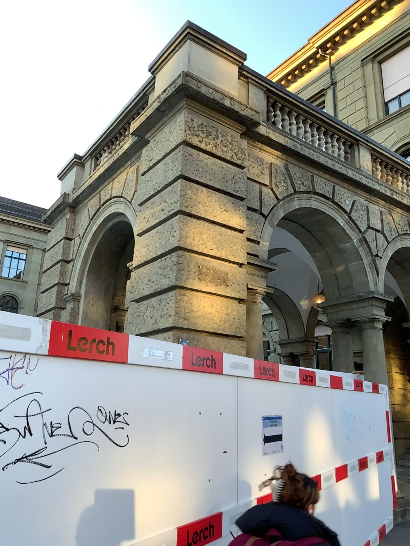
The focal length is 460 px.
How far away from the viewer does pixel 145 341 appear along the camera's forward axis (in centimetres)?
248

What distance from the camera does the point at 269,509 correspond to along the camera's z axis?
1.87 metres

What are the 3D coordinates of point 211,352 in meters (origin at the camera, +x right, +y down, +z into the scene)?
(0.05, 0.58, 3.11)

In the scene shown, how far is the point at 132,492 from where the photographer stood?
225 centimetres

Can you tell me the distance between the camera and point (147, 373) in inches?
98.0

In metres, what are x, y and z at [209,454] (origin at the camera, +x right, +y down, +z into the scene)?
(0.03, 1.21, 2.93)

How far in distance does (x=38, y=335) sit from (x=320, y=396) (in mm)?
3664

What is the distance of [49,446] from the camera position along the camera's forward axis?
1883 millimetres

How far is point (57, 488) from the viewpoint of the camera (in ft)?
6.18

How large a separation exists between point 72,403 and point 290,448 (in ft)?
8.93

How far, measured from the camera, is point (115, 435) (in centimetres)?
220

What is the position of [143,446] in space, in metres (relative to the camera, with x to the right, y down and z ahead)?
(-0.32, 0.94, 2.38)

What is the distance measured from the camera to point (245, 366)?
347 centimetres

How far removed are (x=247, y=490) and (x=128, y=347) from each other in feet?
5.38

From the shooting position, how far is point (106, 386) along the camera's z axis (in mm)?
2217
